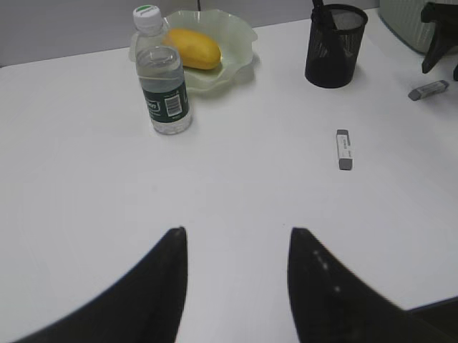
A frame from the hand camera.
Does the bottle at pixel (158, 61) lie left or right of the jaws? left
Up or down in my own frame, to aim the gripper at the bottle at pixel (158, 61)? up
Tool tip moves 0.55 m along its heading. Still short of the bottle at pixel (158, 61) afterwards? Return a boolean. false
